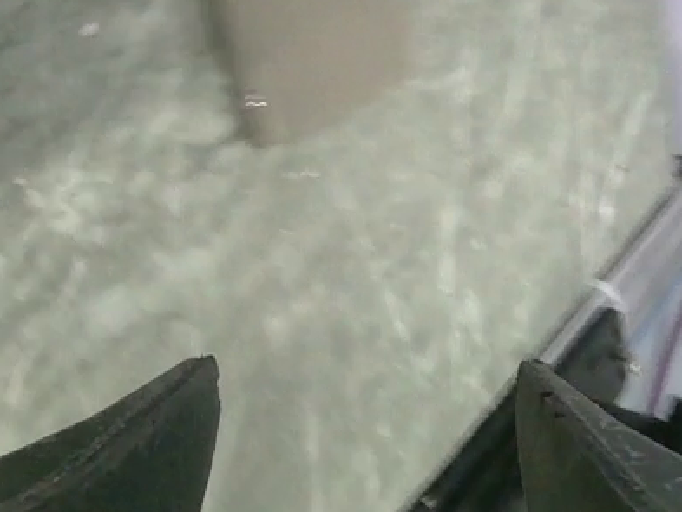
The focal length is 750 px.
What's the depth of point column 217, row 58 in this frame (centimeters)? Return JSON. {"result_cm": 25}
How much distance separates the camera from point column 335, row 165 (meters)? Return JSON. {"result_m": 0.30}
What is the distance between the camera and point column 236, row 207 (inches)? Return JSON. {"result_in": 11}
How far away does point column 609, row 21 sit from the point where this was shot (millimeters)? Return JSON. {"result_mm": 444}
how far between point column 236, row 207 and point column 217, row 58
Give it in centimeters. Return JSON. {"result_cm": 5}
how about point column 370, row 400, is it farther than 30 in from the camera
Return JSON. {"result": false}
